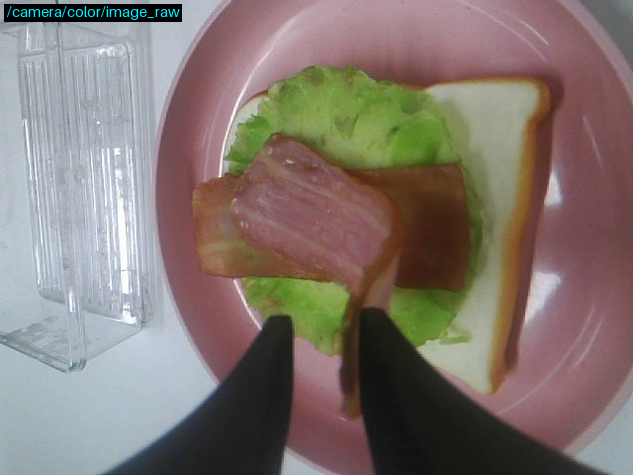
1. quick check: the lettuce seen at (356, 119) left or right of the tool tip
Right, as far as I can tell.
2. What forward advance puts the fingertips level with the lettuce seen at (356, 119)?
About 3.4 inches along the axis.
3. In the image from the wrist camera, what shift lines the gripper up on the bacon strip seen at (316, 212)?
0.1 inches left and 0.5 inches up, roughly.
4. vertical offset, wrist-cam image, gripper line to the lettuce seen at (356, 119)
You need 1.9 inches up.
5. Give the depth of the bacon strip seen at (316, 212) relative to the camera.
Approximately 7.4 inches.
